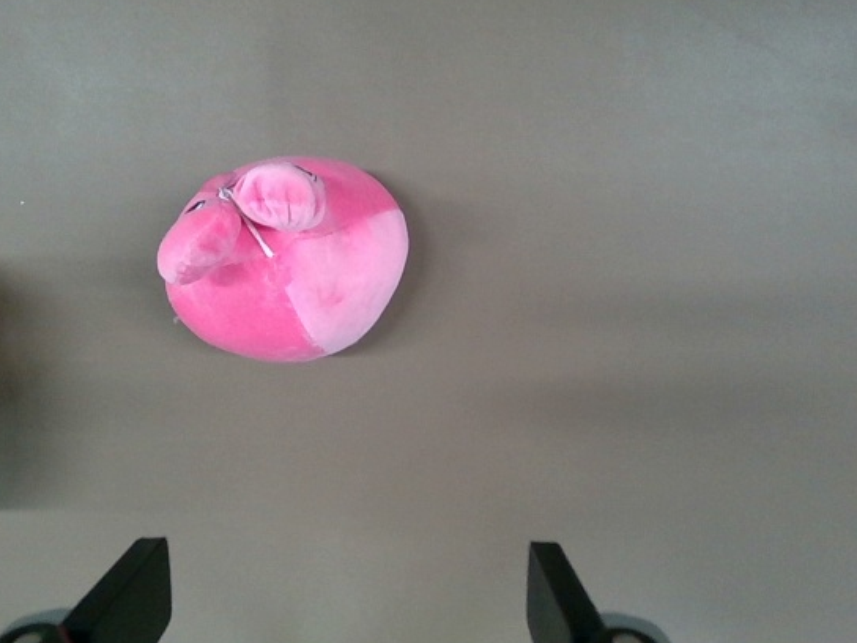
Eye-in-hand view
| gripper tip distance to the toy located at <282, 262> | 0.264 metres |
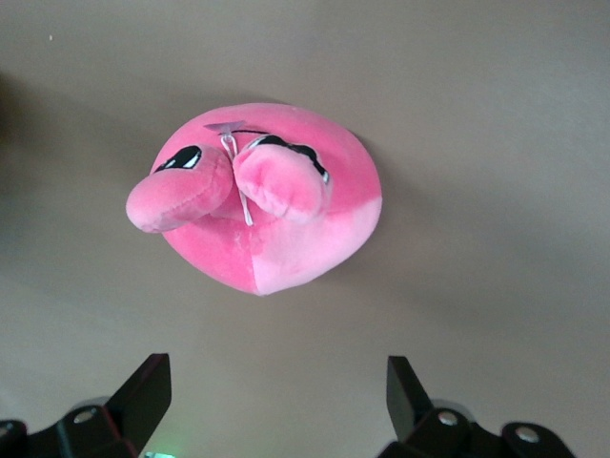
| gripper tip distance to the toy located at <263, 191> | 0.081 metres |
